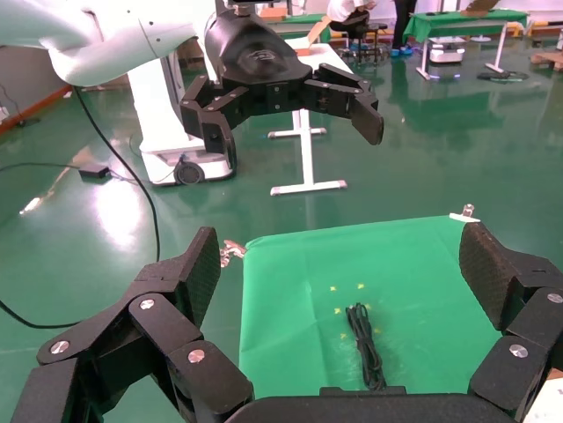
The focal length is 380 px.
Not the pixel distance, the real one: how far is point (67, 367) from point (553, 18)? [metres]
5.21 m

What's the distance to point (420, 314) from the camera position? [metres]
0.72 m

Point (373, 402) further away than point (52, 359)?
nope

